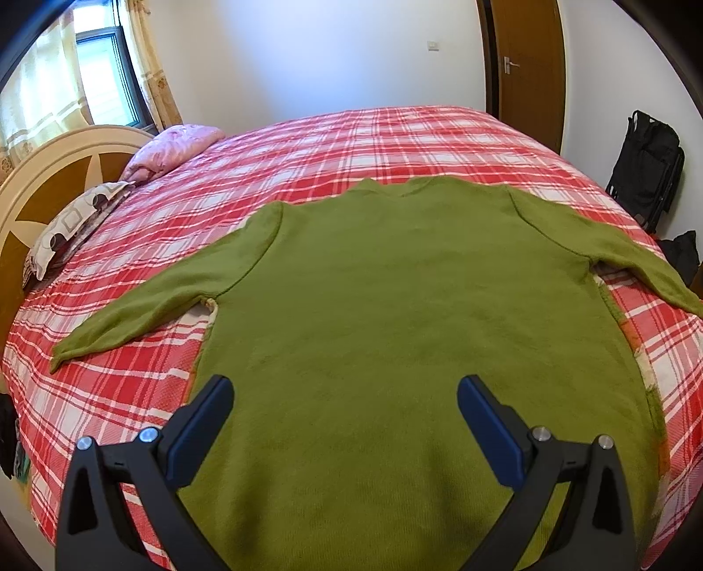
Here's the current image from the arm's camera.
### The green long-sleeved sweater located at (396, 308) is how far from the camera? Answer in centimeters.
21.4 cm

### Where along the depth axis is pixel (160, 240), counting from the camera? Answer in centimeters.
42.0 cm

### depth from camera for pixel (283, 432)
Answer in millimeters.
157 mm

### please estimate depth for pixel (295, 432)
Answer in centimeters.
15.7 cm

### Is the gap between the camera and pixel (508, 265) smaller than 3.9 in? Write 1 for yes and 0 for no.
0

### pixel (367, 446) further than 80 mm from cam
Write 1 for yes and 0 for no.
1

